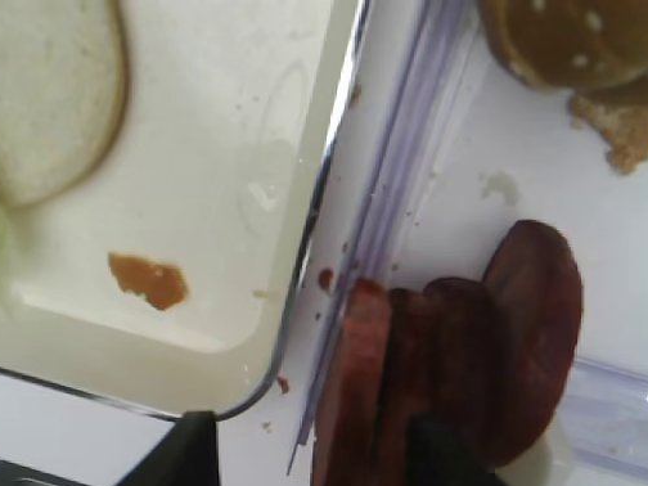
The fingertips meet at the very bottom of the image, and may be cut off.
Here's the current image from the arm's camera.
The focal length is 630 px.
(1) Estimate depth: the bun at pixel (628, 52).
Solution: I'd say 8.8 centimetres.
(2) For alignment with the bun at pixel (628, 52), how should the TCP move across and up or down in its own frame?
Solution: Jog 4.4 centimetres right and 7.3 centimetres up.
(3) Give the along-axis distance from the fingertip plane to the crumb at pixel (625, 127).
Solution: The crumb at pixel (625, 127) is 6.6 centimetres ahead.
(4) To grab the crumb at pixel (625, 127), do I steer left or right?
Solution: The answer is right.
